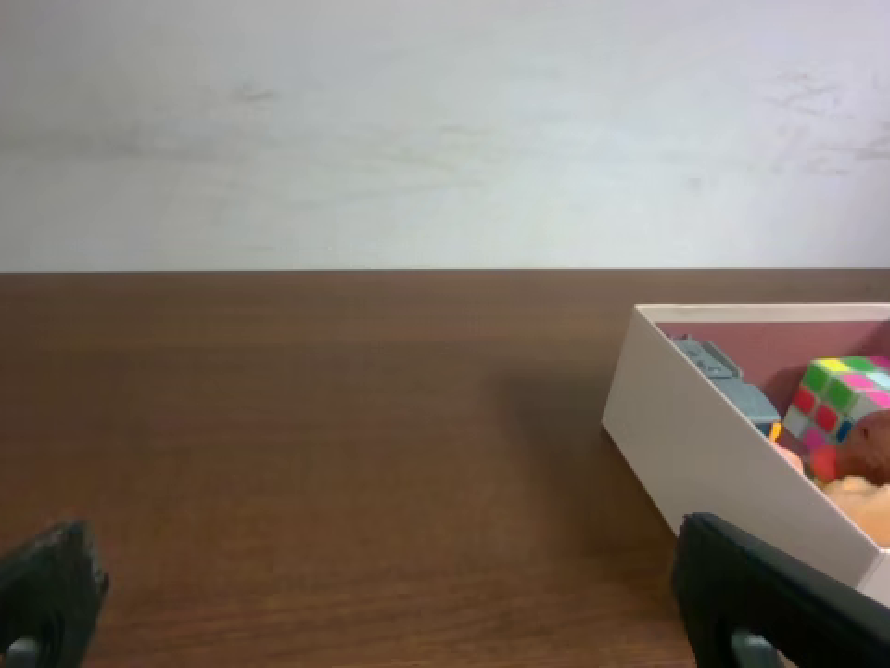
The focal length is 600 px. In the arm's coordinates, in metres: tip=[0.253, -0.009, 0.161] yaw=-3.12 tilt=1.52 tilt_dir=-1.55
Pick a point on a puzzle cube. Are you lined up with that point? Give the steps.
Puzzle cube: at (855, 386)
Going straight down, the gripper lands: below the image
Error right in the image ≈ 0.293 m
Error up in the image ≈ 0.244 m
Image right, in the arm's axes = (cos(yaw), sin(yaw)) = (cos(-3.12), sin(-3.12)) = (-1.000, -0.022)
Image up, in the arm's axes = (-sin(yaw), cos(yaw)) = (0.022, -1.000)
Move = error right * image right + error up * image up = 0.293 * (-1.000, -0.022) + 0.244 * (0.022, -1.000) = (-0.288, -0.250) m
New position = tip + move = (0.253, -0.009) + (-0.288, -0.250) = (-0.035, -0.259) m
Distance to move = sqrt((-0.288)^2 + (-0.250)^2) = 0.381 m
Lined up (within 0.02 m)? 0.381 >= 0.02, so no
